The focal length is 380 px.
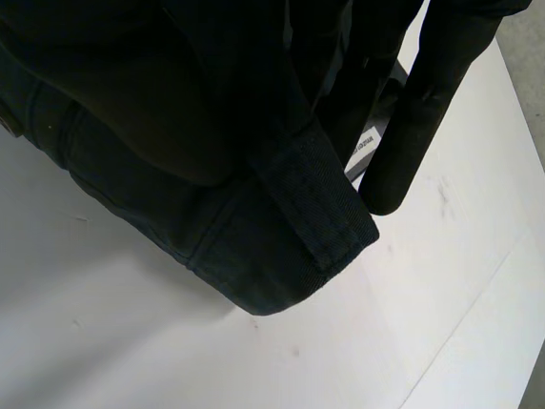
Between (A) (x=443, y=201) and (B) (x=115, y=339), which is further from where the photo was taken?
(A) (x=443, y=201)

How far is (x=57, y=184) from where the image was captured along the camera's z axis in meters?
0.163

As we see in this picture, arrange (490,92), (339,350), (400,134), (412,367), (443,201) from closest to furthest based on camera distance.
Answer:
(400,134), (339,350), (412,367), (443,201), (490,92)

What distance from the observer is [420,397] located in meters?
0.295

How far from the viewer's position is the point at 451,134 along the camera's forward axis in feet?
1.404

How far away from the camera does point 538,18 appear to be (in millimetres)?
588

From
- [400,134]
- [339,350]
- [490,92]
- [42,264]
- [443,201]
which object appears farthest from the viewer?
[490,92]

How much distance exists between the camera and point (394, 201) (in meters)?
0.135

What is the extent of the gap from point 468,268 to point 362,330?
0.184 m

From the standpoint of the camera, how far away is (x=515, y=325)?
433 mm

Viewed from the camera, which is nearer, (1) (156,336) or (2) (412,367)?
(1) (156,336)

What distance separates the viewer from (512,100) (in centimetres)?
61.5

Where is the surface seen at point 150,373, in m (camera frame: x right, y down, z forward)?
(-0.057, 0.078, 0.172)

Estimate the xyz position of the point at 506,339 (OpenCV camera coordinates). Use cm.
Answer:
(25.5, 14.8, 41.1)

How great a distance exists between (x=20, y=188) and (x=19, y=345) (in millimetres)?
63

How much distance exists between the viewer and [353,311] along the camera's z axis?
26.6 centimetres

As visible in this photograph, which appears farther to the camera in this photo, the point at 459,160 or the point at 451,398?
the point at 459,160

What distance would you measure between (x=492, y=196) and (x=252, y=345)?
393mm

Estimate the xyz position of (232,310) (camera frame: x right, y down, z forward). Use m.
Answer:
(-0.022, 0.058, 0.205)

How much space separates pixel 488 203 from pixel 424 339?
227 millimetres

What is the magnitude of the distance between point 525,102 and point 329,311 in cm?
59.8

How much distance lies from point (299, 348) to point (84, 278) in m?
0.131

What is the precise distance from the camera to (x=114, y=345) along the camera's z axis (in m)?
0.165
